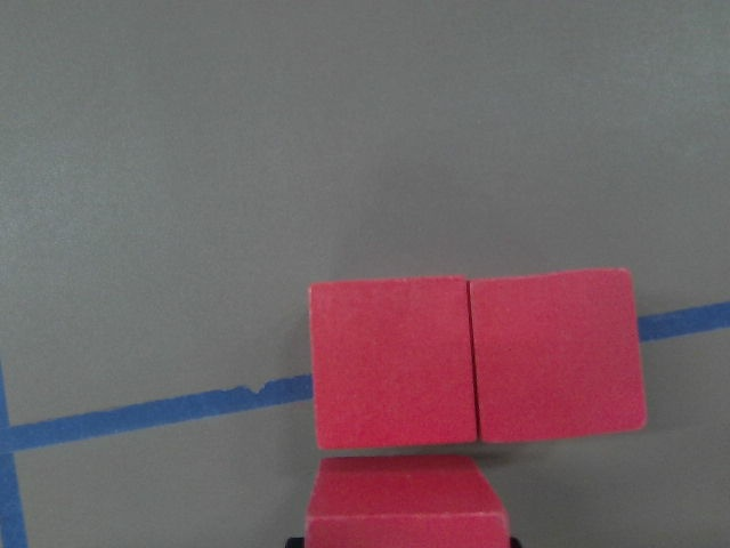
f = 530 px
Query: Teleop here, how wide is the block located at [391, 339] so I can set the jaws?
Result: 1.9 in
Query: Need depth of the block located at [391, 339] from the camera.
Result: 6.3 in
